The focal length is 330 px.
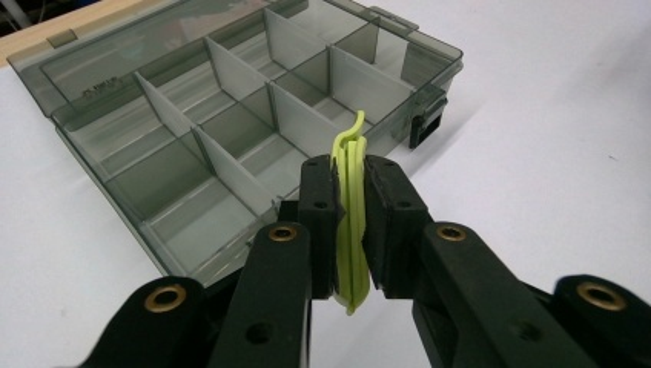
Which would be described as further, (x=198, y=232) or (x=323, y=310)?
(x=198, y=232)

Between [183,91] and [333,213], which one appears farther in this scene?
[183,91]

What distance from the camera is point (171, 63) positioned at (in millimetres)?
203

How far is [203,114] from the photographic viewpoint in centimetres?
22.6

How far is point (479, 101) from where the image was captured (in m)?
0.23

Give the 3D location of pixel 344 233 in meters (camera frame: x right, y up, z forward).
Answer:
(0.005, -0.014, 0.091)

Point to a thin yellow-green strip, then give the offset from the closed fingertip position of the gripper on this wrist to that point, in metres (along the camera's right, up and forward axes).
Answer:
(352, 213), offset (-0.002, -0.006, -0.019)

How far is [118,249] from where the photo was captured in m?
0.17

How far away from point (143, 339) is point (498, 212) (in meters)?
0.18

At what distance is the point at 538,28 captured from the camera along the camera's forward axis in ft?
0.94

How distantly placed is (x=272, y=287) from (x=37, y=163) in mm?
227

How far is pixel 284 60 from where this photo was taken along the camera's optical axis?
0.809 ft

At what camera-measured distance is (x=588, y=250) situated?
0.17 meters

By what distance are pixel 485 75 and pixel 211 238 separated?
0.22m

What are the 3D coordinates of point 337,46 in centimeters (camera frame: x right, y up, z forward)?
(0.7, 8.5, 20.5)

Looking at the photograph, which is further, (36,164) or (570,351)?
(36,164)

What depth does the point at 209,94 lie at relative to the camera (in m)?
0.24

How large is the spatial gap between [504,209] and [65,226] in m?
0.24
